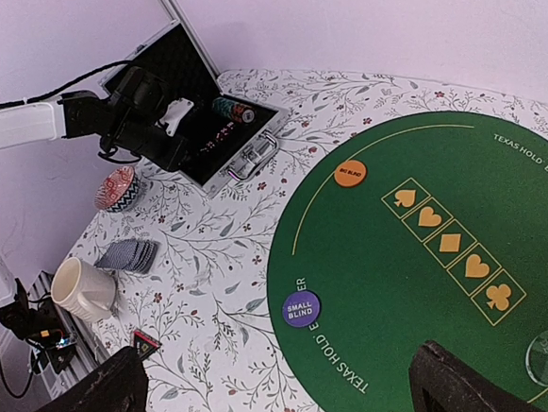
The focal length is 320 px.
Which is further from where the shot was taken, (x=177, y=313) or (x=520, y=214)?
(x=177, y=313)

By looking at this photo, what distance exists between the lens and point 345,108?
0.56 meters

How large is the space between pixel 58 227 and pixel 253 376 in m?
0.64

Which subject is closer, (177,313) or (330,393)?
(330,393)

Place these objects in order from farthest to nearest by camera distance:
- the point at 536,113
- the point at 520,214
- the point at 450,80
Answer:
1. the point at 450,80
2. the point at 536,113
3. the point at 520,214

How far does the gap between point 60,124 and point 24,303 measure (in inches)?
13.40

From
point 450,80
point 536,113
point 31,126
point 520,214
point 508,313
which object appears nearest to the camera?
point 508,313

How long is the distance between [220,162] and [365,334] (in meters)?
0.38

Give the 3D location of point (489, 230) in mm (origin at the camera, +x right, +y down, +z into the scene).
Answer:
(264, 30, 332)

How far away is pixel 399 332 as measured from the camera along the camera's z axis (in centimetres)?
31.5

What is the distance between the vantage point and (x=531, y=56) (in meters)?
0.35

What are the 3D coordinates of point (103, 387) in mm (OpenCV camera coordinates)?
(-47, 50, 70)

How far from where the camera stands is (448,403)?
0.235 feet

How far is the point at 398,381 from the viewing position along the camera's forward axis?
0.934 ft

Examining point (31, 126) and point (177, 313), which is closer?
point (31, 126)

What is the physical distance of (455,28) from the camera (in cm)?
41.0

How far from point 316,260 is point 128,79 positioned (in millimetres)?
372

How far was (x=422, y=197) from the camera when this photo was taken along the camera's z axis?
39.8cm

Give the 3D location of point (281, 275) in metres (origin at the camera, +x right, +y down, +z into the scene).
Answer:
(0.010, 0.091, 0.417)

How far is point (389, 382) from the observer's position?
0.29 m

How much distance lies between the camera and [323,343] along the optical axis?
0.34 metres

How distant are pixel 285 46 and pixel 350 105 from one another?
0.24 metres

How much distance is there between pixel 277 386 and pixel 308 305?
0.344ft
